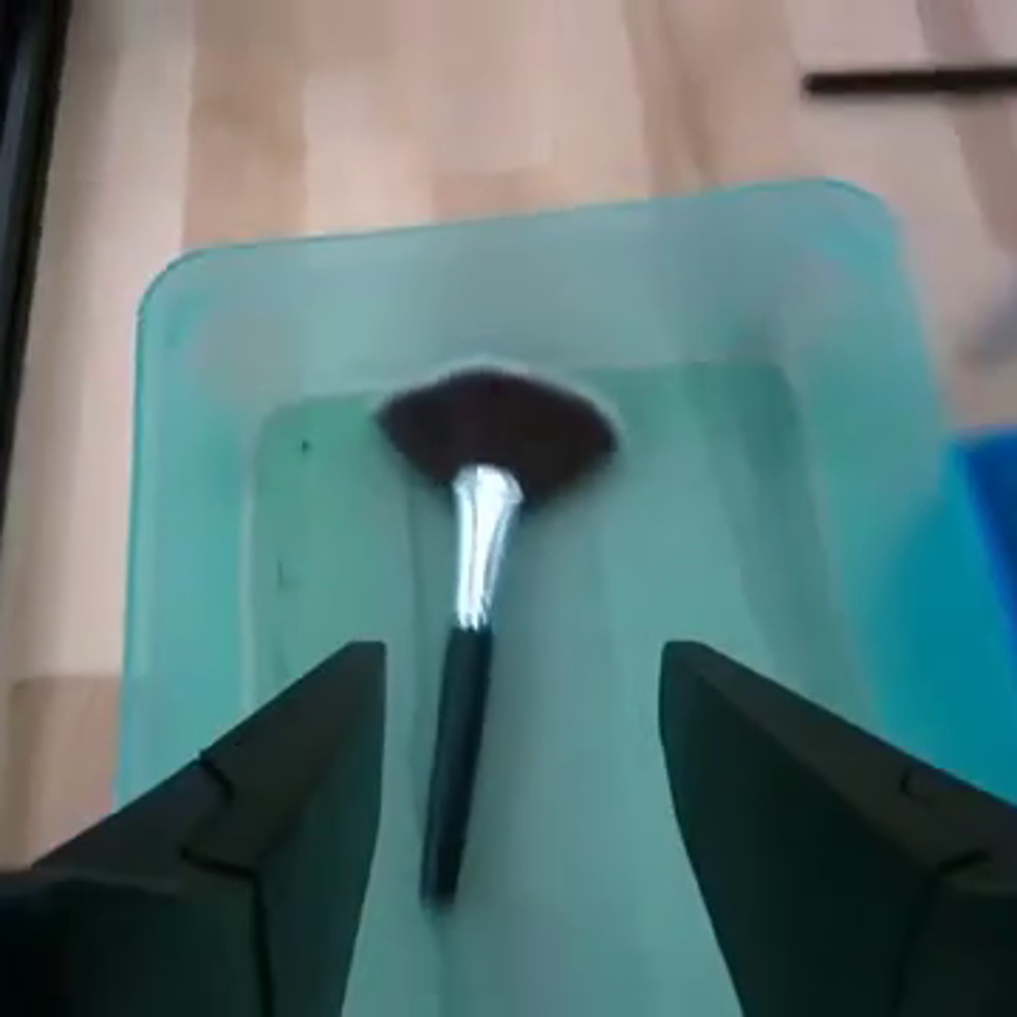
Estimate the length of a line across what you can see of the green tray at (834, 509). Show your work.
Physical size ~ 18.9 cm
Edge pixels: (121, 672), (991, 571)
Apparent size = sqrt((991 - 121)**2 + (672 - 571)**2) = 876 px
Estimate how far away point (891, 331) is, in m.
0.217
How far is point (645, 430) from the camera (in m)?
0.274
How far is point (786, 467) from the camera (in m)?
0.266
